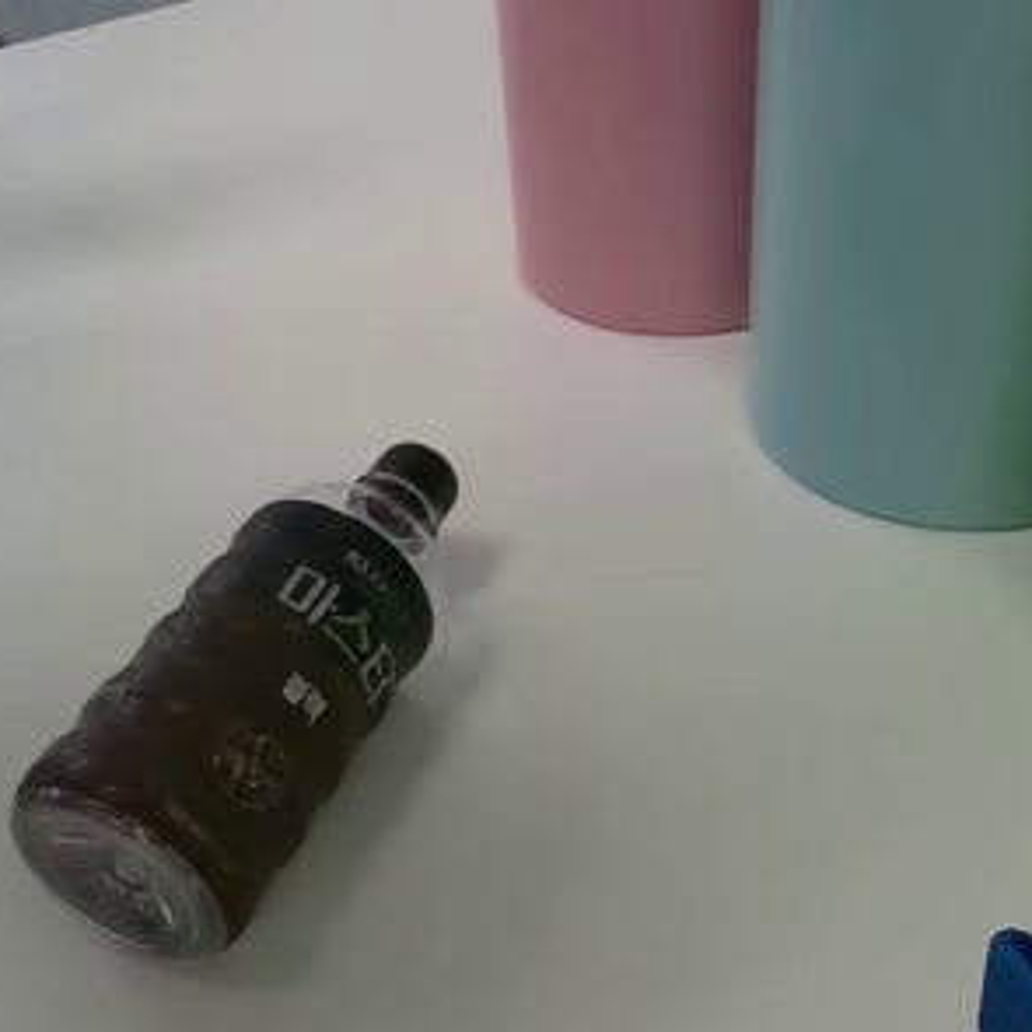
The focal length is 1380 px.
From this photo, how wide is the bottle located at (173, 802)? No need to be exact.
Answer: About 6 cm, judging by the image.
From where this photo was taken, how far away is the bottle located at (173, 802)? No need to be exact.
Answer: Depth: 33 cm.
